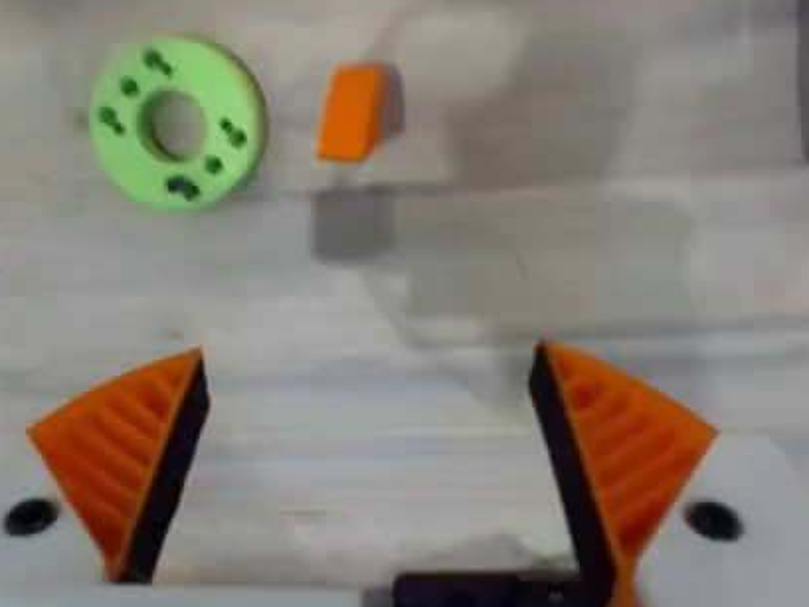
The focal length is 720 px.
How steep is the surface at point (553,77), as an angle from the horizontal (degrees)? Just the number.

0

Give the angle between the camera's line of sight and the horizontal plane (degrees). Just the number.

74

